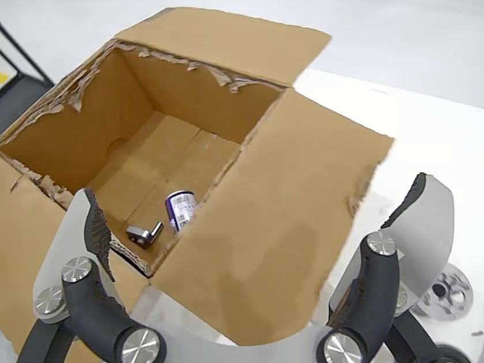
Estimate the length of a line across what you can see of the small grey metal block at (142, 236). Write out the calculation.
Real size ~ 4.4 cm
Opposite edges: (128, 239), (159, 234)
Apparent size = sqrt((159 - 128)**2 + (239 - 234)**2) = 31 px
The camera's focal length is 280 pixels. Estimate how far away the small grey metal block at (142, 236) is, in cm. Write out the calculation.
Depth = focal length * real size / apparent size = 280 * 4.4 / 31 = 39.7 cm
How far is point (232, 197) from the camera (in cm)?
25.5
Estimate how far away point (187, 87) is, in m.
0.406
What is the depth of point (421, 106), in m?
0.444
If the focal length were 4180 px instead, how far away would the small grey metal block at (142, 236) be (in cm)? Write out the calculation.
Depth = focal length * real size / apparent size = 4180 * 4.4 / 31 = 593.3 cm
